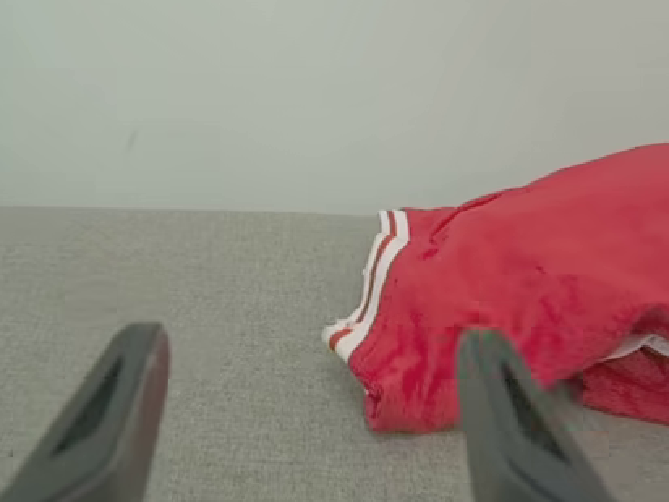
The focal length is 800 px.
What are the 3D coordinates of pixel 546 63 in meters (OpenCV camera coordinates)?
(0.171, -0.151, 0.653)

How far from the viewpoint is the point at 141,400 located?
0.094 m

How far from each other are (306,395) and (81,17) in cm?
43.5

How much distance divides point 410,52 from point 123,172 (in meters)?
0.254

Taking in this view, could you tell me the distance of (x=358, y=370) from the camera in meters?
0.284

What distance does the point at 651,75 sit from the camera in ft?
2.165

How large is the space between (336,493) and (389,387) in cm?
4.2

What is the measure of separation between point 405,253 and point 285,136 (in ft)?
1.182

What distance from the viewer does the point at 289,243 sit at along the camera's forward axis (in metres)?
0.442

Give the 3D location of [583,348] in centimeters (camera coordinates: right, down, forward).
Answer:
(8.7, 3.4, 27.9)

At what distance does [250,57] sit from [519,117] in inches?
8.87

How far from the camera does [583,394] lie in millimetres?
313

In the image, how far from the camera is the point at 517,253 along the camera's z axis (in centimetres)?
30.6

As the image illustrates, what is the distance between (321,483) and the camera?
0.861 feet

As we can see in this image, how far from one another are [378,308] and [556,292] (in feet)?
0.219

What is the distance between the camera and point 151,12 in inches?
24.45

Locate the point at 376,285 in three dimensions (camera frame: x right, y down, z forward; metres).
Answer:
(0.017, 0.014, 0.318)

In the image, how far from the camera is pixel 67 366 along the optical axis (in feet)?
1.015
